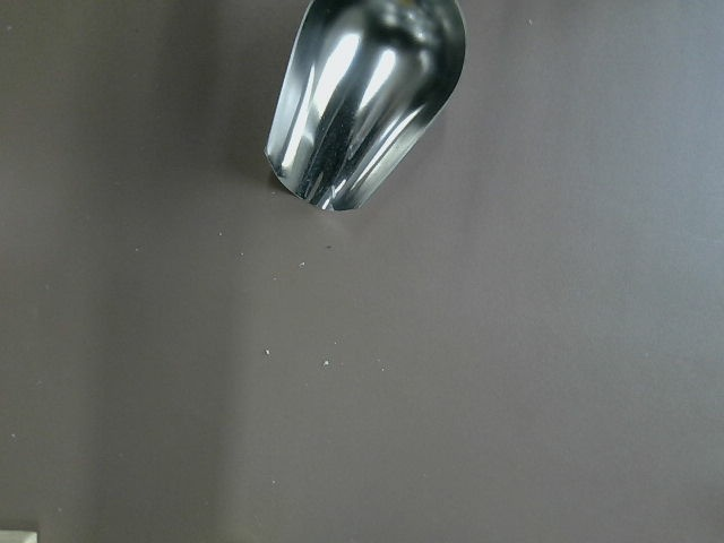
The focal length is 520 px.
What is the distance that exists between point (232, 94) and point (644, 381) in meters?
0.34

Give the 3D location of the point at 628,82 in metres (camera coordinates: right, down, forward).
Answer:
(0.178, -0.126, 0.351)

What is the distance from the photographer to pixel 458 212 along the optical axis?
34.8 centimetres

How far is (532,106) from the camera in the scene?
13.67 inches

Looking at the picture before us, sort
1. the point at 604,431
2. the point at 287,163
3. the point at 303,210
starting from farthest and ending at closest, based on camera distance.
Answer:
the point at 604,431 → the point at 303,210 → the point at 287,163

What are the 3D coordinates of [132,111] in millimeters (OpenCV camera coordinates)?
(-146, -100, 331)

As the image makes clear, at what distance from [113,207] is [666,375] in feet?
1.27

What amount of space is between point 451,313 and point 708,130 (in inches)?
8.52

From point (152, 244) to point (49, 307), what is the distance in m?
0.08

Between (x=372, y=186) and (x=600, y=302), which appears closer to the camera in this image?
(x=372, y=186)

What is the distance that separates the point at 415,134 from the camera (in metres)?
0.31

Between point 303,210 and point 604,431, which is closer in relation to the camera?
point 303,210

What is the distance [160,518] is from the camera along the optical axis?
13.62 inches

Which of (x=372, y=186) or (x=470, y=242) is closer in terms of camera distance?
(x=372, y=186)

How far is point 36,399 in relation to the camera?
1.103 ft

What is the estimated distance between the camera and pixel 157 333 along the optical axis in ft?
1.11

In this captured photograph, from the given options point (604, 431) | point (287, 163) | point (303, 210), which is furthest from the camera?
point (604, 431)

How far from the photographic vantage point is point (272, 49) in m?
0.33

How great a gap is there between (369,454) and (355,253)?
5.33 inches

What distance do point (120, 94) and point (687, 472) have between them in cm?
46.1

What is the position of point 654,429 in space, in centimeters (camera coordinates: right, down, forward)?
(20.4, 11.2, 36.5)

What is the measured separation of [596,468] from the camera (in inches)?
14.34

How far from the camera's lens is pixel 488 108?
1.134ft
